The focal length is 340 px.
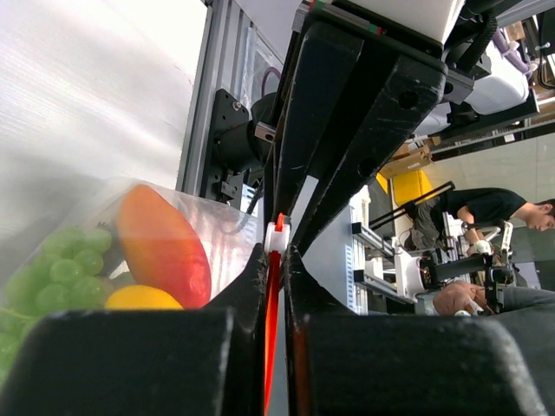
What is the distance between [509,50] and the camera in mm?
330

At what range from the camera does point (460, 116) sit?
1.456 ft

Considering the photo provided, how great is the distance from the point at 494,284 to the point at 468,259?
12.2cm

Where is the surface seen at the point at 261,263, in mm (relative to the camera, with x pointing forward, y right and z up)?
(119, -7, -19)

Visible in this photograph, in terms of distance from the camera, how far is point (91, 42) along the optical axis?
356mm

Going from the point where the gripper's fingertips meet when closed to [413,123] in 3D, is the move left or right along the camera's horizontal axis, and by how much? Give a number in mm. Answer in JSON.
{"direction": "right", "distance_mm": 56}

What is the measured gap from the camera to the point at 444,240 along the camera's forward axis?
240.9 cm

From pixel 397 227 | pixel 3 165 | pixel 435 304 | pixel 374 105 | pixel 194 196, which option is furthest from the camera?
pixel 397 227

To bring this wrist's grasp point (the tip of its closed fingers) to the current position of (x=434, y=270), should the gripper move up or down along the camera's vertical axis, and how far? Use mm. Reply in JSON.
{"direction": "down", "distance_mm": 165}

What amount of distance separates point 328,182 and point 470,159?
4.62 m

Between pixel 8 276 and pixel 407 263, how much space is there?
98.4cm

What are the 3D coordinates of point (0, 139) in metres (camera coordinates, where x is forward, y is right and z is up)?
(0.272, -0.227, 0.058)

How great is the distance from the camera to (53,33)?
0.32 metres

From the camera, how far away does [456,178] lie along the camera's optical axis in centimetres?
429.4

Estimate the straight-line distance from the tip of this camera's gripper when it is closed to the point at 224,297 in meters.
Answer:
0.06

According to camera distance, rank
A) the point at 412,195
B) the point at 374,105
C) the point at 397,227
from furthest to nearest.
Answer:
the point at 412,195 > the point at 397,227 > the point at 374,105

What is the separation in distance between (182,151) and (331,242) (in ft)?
1.38

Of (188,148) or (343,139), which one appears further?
(188,148)

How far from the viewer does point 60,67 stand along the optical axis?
0.32 m

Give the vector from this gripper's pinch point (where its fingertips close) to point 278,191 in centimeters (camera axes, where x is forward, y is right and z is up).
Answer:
(1.5, 0.1, 2.7)

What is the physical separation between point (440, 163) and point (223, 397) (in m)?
4.69

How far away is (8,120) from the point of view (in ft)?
0.92

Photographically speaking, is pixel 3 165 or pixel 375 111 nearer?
pixel 375 111

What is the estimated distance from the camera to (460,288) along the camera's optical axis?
0.97m

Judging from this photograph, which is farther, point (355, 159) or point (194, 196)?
point (194, 196)

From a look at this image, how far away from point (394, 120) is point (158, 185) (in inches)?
12.40

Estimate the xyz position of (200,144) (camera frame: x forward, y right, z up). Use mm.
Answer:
(460, -108, 90)
